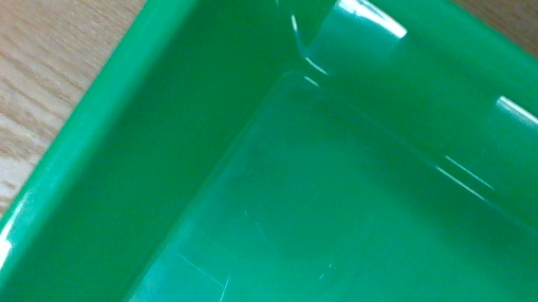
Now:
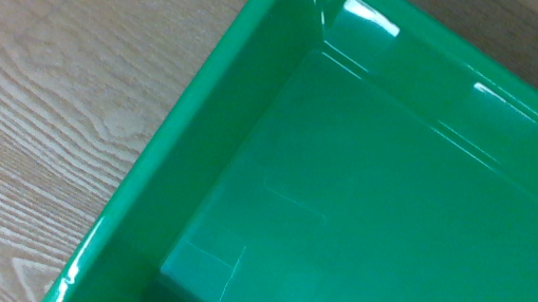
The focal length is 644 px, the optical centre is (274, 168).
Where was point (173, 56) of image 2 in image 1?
[84, 80]
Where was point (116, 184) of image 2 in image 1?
hidden
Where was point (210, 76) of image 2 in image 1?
[80, 133]
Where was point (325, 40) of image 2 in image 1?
[304, 57]
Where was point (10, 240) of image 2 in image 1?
out of view
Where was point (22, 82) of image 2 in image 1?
out of view
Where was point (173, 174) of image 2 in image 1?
[43, 288]
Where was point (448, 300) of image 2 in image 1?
out of view
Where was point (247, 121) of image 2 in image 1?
[189, 179]
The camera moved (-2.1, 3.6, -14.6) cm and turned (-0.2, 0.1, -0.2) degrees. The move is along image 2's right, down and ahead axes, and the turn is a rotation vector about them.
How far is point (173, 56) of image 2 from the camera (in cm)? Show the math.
Same point in image 1: (84, 80)
Lens distortion: small
Corrected for the turn = (84, 80) rotated by (0.2, -0.1, 0.2) degrees = (83, 77)
Disparity in x = 83 - 173 = -90 px
Pixels from centre = 83 - 274 = -191 px
Depth = (focal length × move right - pixels from centre × move ahead) / disparity = (644 × (-2.1) - (-191) × (-14.6)) / (-90) = (-1352.4 - 2788.6) / (-90) = -4141 / (-90) = 46.0 cm
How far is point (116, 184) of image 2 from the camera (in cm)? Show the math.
Same point in image 1: hidden, so can't triangulate
Estimated depth ≈ 47.1 cm
